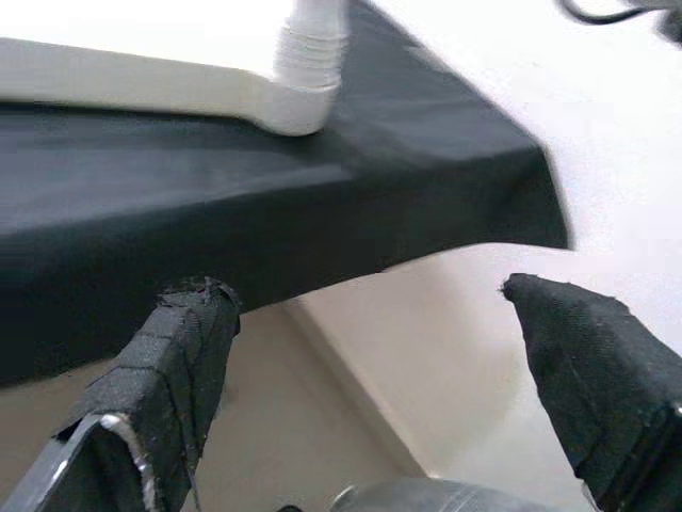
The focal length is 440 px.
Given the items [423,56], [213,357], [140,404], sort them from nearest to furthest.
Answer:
1. [140,404]
2. [213,357]
3. [423,56]

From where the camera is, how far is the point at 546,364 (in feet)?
0.293

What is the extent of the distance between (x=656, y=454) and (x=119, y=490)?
0.263 ft

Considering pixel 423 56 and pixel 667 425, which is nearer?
pixel 667 425

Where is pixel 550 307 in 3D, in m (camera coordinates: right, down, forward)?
(0.042, 0.010, 0.088)

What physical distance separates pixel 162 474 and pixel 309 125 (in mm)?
275

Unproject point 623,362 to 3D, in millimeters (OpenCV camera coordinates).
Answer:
(45, 17, 68)

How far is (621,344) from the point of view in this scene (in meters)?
0.070

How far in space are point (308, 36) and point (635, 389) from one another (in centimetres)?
28.2

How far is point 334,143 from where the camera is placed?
0.328 metres

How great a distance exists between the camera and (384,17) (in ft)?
1.963

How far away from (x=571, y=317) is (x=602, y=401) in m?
0.016

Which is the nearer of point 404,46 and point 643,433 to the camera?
point 643,433

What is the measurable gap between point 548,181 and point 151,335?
488 millimetres

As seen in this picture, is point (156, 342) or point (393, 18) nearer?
point (156, 342)

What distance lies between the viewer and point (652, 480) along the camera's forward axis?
0.065 metres

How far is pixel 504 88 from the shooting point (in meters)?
0.543

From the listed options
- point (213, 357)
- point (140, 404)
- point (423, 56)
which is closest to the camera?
point (140, 404)

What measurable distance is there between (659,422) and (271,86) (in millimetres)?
289

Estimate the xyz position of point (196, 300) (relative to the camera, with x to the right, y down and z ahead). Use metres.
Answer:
(-0.028, 0.008, 0.083)

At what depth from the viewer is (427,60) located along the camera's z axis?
1.777 feet

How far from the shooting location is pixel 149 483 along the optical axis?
6.7 cm

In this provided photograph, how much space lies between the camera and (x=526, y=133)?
1.550 feet
